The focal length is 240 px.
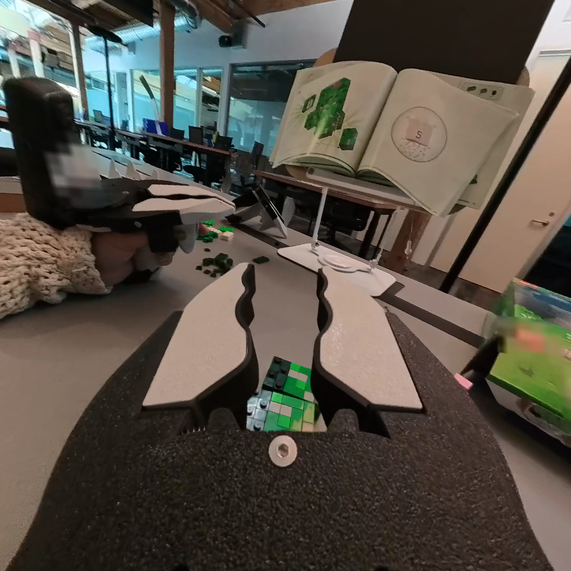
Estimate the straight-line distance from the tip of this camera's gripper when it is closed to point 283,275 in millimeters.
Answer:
265

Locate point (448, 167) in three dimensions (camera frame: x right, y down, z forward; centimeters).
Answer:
(24.3, -17.6, 35.8)

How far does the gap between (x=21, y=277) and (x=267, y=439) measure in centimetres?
26.2

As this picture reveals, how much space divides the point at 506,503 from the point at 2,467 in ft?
0.68

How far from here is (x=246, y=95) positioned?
16.014 ft

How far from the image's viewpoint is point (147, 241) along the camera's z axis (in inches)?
9.52

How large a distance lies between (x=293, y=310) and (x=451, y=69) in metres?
0.44

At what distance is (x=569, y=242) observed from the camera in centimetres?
260.8

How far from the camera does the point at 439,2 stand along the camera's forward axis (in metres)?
0.37

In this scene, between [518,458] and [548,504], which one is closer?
[548,504]

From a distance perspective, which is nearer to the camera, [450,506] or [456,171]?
[450,506]

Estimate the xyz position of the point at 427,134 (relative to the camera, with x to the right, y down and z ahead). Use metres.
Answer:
(0.212, -0.225, 0.358)

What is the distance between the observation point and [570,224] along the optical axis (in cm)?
258.7

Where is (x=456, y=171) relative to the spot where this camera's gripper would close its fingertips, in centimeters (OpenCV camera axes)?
(25.4, -16.1, 21.4)

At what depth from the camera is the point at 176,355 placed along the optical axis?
74 millimetres

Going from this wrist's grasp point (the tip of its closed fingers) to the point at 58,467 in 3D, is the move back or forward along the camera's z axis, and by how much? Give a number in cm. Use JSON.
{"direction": "back", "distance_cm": 9.3}

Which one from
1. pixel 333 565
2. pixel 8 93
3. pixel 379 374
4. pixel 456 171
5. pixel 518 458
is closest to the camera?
pixel 333 565

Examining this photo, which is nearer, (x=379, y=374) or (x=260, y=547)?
(x=260, y=547)

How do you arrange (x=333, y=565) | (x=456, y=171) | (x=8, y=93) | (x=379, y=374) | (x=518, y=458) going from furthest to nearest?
(x=456, y=171)
(x=518, y=458)
(x=8, y=93)
(x=379, y=374)
(x=333, y=565)

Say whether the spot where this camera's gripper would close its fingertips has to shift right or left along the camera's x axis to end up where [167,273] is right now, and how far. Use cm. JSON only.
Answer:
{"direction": "left", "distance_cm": 16.3}

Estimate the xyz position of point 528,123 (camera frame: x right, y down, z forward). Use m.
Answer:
(2.575, -1.715, 2.537)

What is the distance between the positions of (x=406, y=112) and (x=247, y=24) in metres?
6.14

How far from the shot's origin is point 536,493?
6.67 inches

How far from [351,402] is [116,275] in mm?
278

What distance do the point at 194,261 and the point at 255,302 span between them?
140 mm

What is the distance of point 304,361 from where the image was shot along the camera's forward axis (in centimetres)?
23.6

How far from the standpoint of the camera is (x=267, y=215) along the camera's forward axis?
605mm
